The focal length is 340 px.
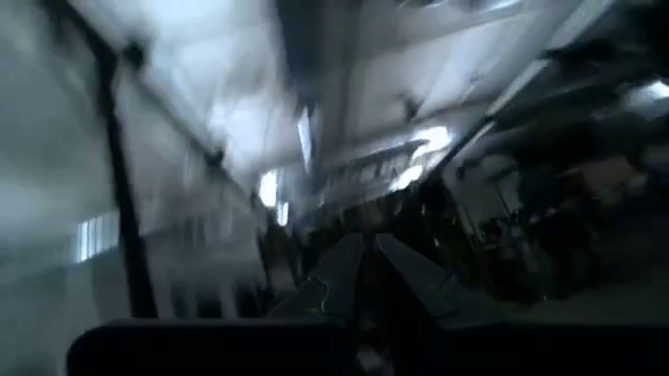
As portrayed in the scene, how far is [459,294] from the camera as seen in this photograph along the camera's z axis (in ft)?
0.233

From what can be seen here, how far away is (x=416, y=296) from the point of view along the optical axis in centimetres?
7.2

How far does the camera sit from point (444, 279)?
7.7 centimetres
